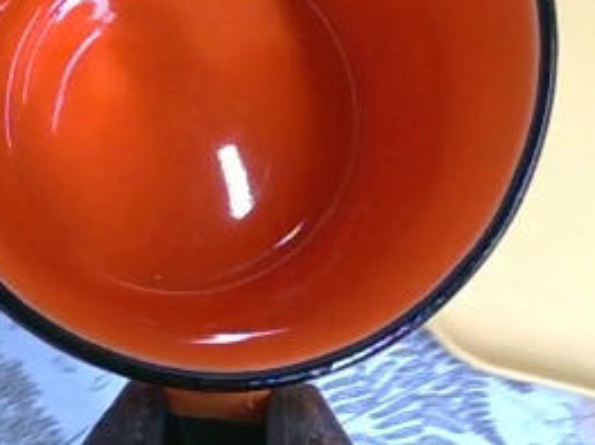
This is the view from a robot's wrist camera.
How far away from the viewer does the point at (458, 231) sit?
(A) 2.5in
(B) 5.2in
B
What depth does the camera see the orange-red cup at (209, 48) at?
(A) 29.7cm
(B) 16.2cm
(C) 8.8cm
B
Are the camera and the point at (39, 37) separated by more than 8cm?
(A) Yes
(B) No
A
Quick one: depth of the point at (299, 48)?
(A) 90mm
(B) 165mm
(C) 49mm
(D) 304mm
B
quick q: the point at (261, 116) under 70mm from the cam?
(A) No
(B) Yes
A
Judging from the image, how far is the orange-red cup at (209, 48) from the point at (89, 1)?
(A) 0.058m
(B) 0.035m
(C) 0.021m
C
